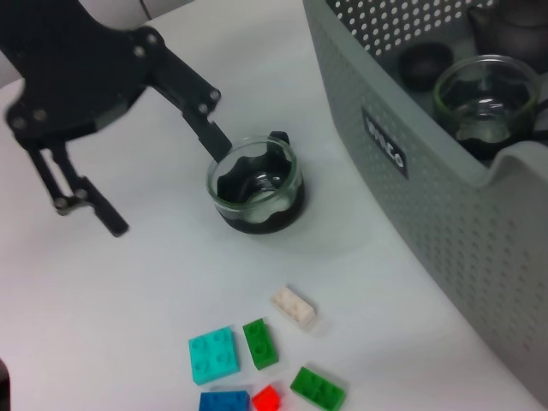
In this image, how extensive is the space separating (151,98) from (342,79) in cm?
30.2

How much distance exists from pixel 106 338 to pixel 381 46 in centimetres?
34.7

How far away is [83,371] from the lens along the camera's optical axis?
39.1 cm

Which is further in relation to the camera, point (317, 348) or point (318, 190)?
point (318, 190)

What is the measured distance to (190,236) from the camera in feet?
1.460

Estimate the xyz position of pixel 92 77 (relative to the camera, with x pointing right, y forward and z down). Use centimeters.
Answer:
(-8.9, 24.9, -6.2)

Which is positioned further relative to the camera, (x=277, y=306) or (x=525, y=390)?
(x=277, y=306)

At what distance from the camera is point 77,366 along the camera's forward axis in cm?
39.4

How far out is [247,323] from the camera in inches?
14.96

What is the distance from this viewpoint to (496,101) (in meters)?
0.433

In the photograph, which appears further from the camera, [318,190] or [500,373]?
[318,190]

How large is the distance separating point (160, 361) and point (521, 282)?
0.837 feet

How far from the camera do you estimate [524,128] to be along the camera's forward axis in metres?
0.390

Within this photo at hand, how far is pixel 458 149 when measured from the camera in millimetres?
226

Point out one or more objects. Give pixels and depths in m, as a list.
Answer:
- teacup [254, 185]: 0.441 m

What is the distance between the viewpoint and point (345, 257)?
1.290 feet

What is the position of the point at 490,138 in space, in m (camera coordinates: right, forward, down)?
(0.158, 0.392, -0.052)

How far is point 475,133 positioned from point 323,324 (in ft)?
0.600
